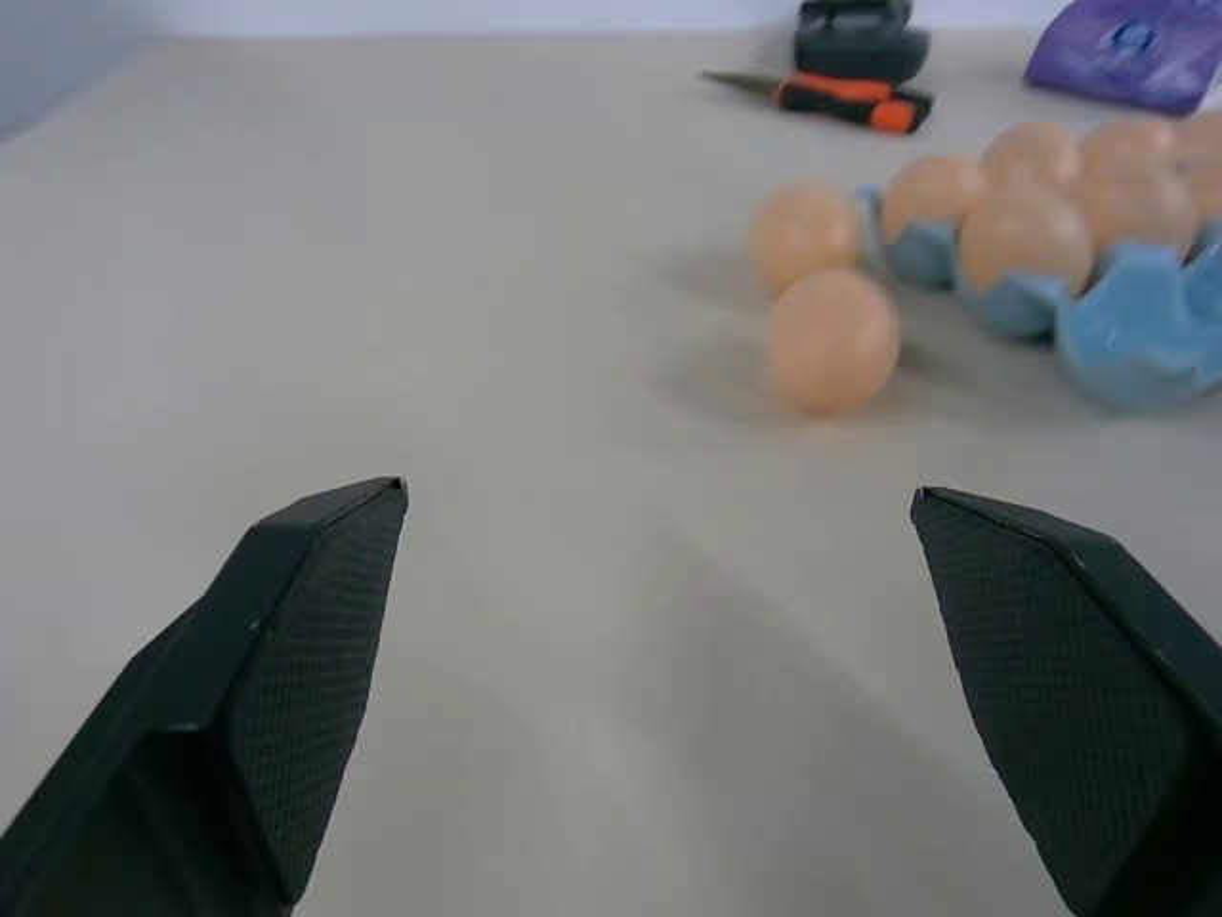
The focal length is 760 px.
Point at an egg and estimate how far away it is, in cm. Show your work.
Position in the image: (833, 333)
Edges: (768, 341), (900, 341)
Span in the image = 900 - 768 = 132 px
Real span ≈ 3.8 cm
Depth = focal length * real span / span in the image = 760 * 3.8 / 132 = 21.9 cm
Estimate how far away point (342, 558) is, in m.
0.079
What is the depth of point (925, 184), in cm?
26.9
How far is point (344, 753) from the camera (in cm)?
7.9
